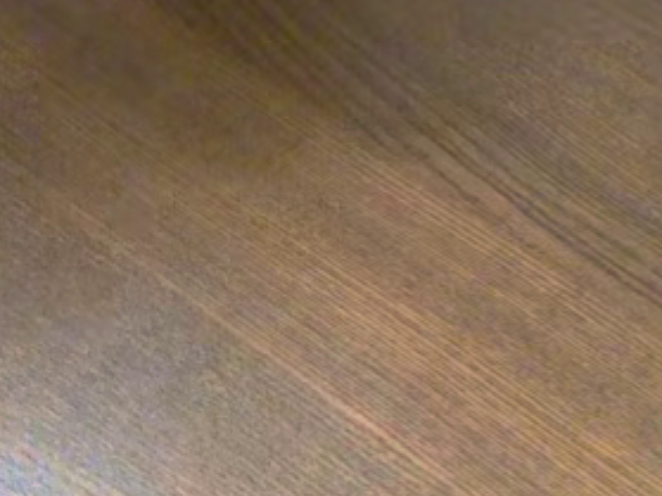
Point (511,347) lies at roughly 29.5 centimeters from the camera.
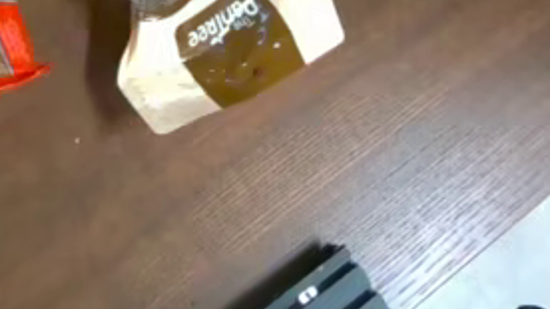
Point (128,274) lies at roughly 37.7 centimeters from the camera.
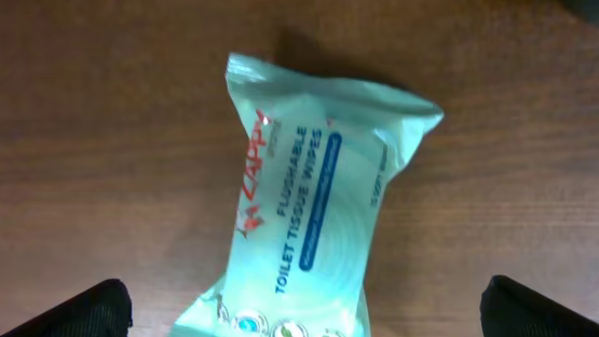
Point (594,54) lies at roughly 13.6 centimeters from the camera.
